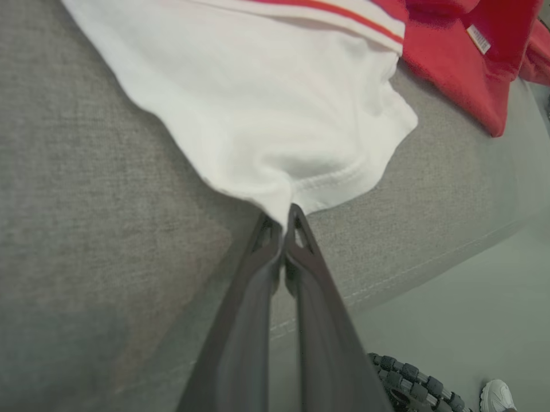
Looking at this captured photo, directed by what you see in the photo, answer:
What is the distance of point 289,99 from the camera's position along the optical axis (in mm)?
111

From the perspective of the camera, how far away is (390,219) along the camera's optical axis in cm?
16.4

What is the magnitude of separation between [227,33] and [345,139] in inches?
2.49

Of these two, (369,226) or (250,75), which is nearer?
(250,75)

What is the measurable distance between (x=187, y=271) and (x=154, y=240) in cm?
1.6

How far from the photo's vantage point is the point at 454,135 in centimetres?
21.8

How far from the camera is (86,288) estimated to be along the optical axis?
78mm

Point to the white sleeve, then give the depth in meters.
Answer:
(271, 108), 0.108 meters

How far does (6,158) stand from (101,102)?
29mm

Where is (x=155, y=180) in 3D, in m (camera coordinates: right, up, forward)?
(-0.038, 0.008, 0.089)

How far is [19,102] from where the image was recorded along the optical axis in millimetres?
70

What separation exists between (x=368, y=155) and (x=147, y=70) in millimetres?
97

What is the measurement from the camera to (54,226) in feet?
0.24

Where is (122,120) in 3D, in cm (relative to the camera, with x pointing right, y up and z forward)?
(-4.7, 2.7, 8.4)

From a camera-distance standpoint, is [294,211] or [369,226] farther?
[369,226]

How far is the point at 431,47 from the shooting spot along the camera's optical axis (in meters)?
0.19

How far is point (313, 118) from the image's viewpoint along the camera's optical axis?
0.12 m

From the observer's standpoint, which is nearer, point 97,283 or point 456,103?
point 97,283
